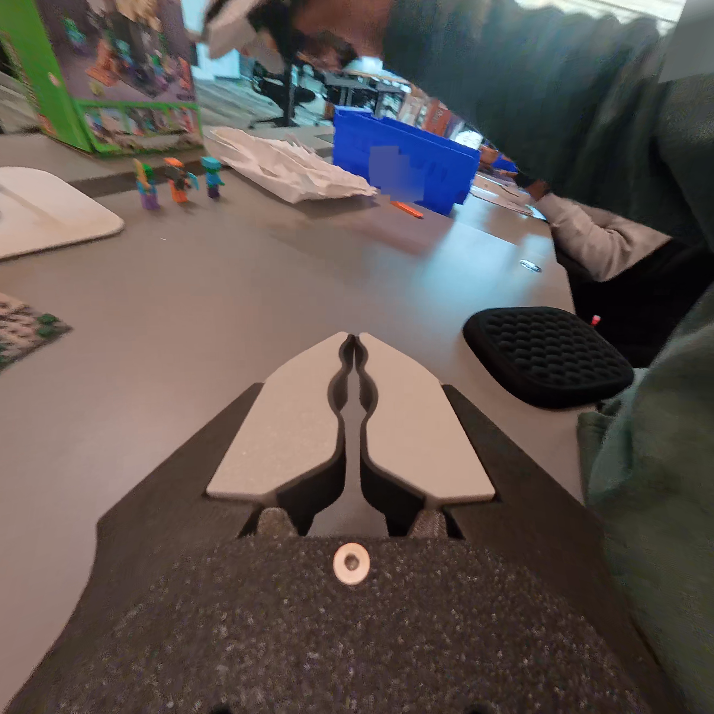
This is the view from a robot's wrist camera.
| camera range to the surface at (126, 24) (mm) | 372 |
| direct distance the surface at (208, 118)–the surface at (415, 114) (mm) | 3376 |
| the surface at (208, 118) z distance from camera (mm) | 3176 |
